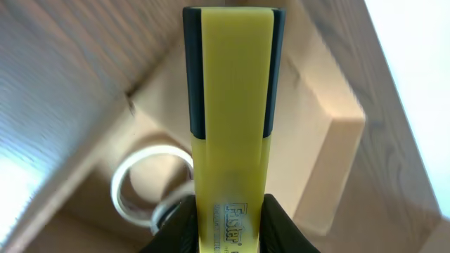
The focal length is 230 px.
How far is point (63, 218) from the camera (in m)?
0.228
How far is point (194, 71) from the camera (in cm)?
6.1
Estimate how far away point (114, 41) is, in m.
0.213
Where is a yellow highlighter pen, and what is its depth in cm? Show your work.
Pixel: (230, 105)
Edges: (190, 130), (271, 130)
Span in pixels = 271 − 190 = 81 px
Real span ≈ 2.4 cm
Depth = focal length × real span / span in pixels = 230 × 2.4 / 81 = 6.8 cm
